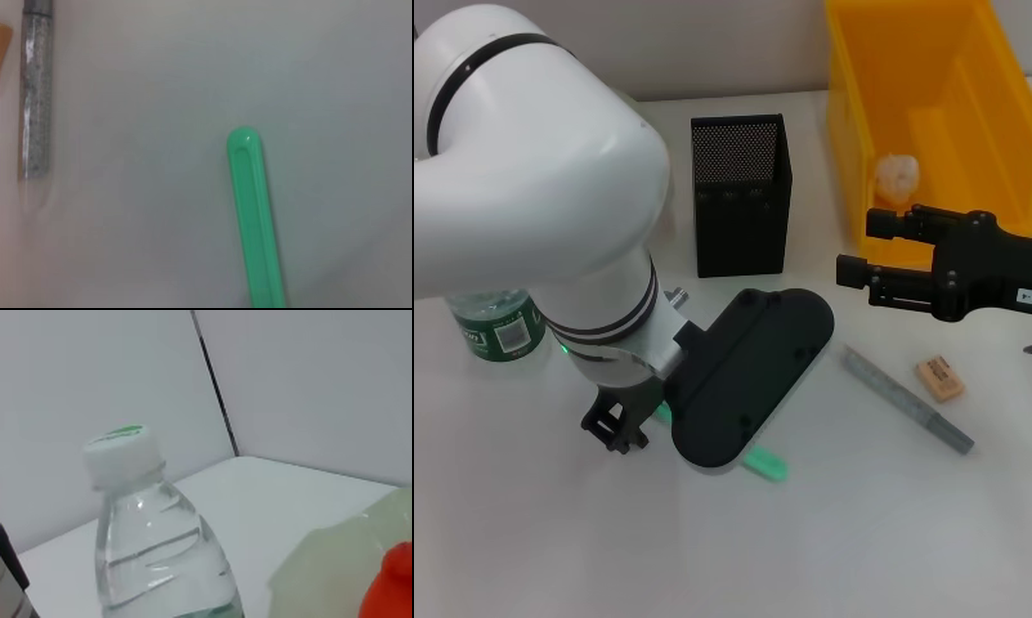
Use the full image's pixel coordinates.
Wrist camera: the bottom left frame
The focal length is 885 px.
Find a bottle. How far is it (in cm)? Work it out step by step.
Location: (162, 595)
Endpoints: (98, 599), (227, 560)
Size in pixels = √((227 - 98)² + (599 - 560)²) = 135 px
Physical size ≈ 5.9 cm
Distance from the camera = focal length × physical size / size in pixels = 885 × 5.9 / 135 = 38.7 cm
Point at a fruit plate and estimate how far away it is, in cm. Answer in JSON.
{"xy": [321, 574], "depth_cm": 51.4}
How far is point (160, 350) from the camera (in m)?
0.93
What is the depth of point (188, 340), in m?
0.95
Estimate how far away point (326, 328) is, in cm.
75.1
